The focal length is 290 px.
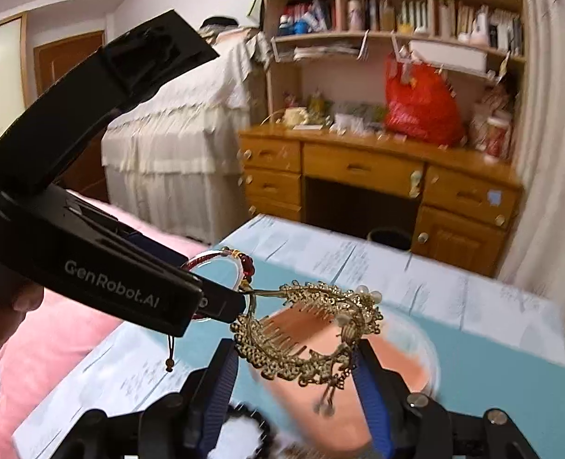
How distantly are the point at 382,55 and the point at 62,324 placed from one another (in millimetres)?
1693

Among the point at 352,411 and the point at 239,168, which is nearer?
the point at 352,411

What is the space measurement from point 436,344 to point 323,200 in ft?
3.599

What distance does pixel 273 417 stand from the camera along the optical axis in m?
0.243

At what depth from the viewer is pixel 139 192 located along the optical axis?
180.6cm

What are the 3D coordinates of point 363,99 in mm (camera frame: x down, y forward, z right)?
(-722, 1391, 425)

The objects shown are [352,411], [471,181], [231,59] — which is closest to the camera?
[352,411]

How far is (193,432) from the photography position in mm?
61

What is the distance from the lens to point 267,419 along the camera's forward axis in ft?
0.790

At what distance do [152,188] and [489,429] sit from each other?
190.3 centimetres

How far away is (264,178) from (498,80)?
1127 millimetres

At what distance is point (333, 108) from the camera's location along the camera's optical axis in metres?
1.506

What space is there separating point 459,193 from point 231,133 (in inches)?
42.29

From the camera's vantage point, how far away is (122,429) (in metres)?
0.058

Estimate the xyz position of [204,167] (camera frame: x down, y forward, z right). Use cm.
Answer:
(-31.4, 135.6, -38.6)

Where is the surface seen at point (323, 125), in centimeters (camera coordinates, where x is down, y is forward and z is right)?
(-47.1, 121.2, 17.6)

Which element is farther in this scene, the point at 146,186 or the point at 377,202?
the point at 146,186

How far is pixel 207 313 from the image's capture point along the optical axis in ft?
0.419

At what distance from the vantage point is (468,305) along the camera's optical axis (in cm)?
35.5

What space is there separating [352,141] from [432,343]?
83.5cm

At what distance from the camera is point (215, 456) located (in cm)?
20.5

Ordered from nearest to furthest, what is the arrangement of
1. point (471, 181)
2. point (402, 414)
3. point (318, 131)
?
point (402, 414) < point (471, 181) < point (318, 131)
